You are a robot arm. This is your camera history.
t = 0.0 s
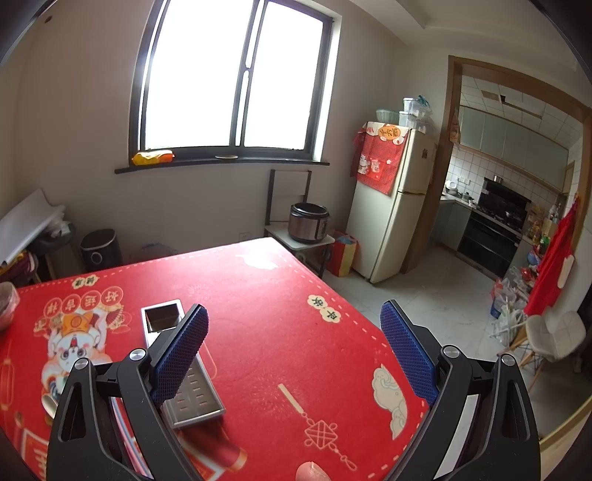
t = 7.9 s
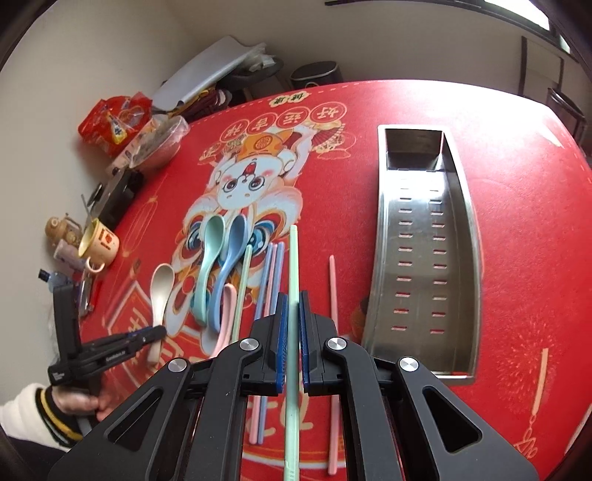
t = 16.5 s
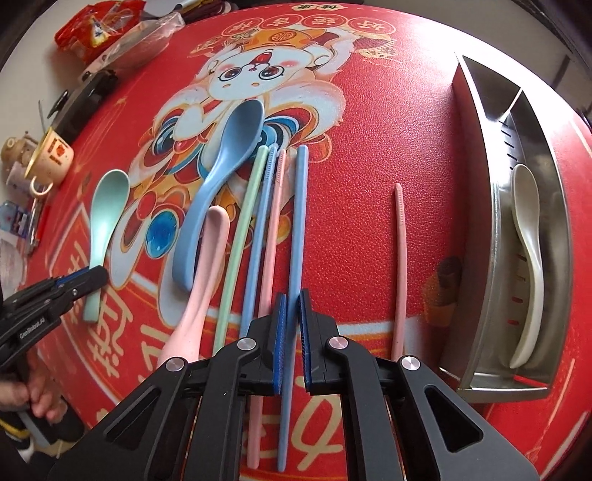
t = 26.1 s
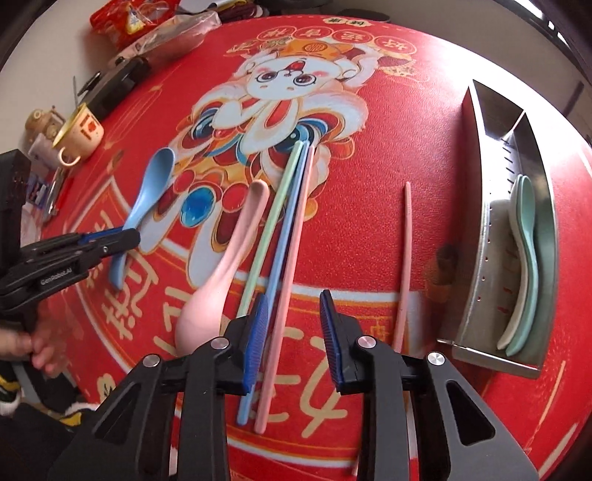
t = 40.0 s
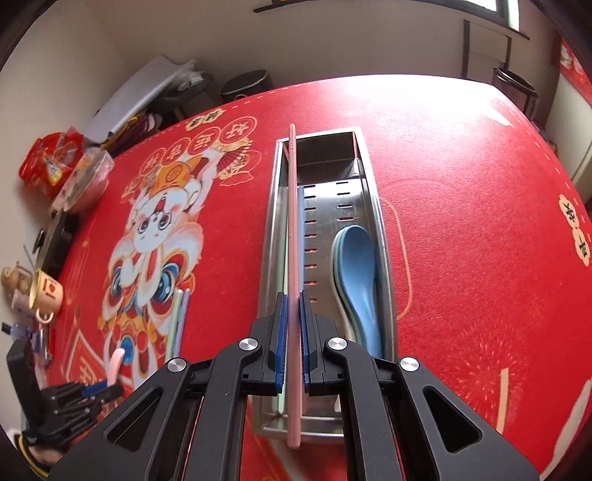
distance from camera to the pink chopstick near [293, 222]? 0.14 m
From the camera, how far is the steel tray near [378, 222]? 0.17 m
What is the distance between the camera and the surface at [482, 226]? 0.18 m
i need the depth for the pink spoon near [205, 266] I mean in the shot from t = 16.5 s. 0.14 m
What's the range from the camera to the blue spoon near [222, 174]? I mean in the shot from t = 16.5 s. 0.14 m
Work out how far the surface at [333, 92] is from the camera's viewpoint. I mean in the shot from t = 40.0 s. 0.35 m
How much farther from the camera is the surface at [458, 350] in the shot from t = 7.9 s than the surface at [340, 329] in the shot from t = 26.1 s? 0.06 m
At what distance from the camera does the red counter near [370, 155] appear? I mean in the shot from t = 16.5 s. 0.14 m
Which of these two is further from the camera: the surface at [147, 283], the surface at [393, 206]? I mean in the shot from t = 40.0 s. the surface at [147, 283]
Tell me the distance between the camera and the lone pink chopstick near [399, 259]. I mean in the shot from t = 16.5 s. 0.12 m
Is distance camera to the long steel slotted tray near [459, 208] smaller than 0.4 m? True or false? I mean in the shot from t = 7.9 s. true
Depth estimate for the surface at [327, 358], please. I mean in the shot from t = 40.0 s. 0.07 m
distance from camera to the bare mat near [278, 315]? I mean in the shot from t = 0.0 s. 0.53 m
